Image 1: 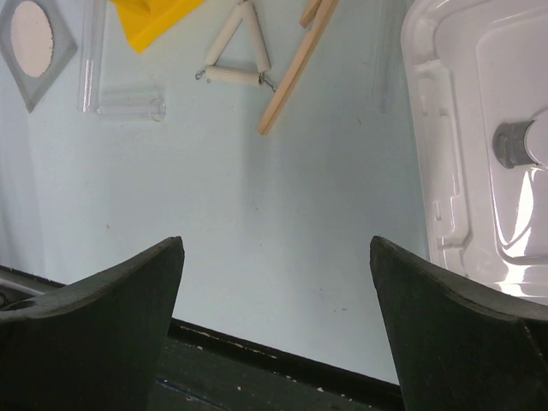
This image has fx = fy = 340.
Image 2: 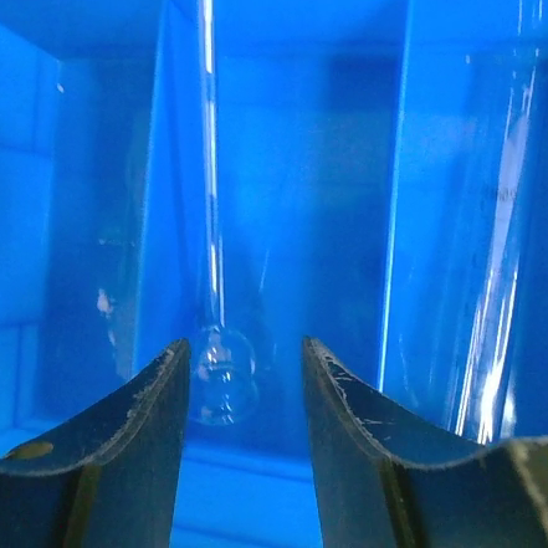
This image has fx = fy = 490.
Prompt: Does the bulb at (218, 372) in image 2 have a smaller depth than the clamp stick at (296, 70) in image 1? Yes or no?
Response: yes

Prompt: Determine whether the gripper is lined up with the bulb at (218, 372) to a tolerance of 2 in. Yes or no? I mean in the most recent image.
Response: no

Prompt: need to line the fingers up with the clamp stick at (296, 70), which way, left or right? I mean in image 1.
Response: right

